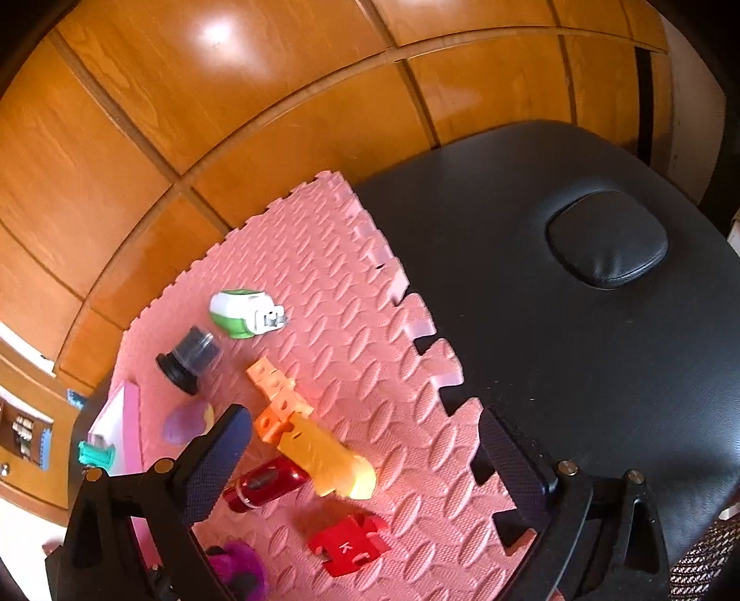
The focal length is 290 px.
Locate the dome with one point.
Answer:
[236, 562]

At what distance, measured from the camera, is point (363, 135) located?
0.37m

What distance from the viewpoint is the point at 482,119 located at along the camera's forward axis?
0.37 meters

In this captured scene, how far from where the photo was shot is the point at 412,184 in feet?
1.04

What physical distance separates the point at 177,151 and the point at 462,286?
430 mm

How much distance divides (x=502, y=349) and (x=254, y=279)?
0.27 meters

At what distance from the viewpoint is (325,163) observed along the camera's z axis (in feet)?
1.30

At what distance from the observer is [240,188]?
384mm

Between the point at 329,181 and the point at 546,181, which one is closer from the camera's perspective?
the point at 546,181

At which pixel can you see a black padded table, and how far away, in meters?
(555,324), 0.177 meters

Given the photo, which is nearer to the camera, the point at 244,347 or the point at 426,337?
the point at 426,337

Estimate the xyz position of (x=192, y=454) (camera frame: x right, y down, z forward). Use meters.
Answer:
(-0.054, 0.042, 0.071)

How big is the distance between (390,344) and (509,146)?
0.34 meters

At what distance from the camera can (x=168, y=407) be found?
0.902 feet

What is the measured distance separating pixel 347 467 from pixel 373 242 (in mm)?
200

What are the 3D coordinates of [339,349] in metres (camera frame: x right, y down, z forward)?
(-0.018, 0.020, 0.215)

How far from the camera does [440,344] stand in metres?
0.18

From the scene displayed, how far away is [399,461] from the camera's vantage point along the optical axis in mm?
154
